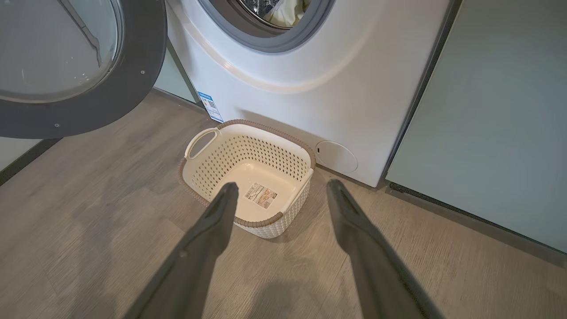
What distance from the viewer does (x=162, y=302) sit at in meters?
0.057

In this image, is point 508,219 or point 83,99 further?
point 83,99

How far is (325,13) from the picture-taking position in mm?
310

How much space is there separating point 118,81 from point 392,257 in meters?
0.565

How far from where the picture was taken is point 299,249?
49.2 cm

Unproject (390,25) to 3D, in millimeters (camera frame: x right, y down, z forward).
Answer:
(132, -161, 259)

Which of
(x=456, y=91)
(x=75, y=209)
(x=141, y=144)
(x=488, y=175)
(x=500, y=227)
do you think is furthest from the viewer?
(x=141, y=144)

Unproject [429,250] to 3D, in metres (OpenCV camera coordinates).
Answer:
(0.316, 0.200, 0.453)

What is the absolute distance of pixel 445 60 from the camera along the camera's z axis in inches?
9.94

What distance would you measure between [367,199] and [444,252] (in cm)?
18.8

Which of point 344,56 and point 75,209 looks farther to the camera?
point 75,209

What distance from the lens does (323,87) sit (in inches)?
15.24

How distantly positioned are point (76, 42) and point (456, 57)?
121.5 centimetres

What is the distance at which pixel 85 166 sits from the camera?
30.17 inches

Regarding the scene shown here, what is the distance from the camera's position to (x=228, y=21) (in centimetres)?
43.2

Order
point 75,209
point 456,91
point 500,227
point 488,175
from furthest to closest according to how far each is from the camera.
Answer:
1. point 75,209
2. point 500,227
3. point 488,175
4. point 456,91

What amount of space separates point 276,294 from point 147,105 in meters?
0.930

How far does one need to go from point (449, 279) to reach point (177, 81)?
0.882 metres

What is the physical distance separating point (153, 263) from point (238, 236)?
0.707ft

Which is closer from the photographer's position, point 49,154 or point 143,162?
point 143,162

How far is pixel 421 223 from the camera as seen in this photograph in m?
0.490

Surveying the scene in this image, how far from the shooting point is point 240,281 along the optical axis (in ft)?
1.526

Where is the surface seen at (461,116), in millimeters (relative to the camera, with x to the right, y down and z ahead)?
(247, -56, 290)
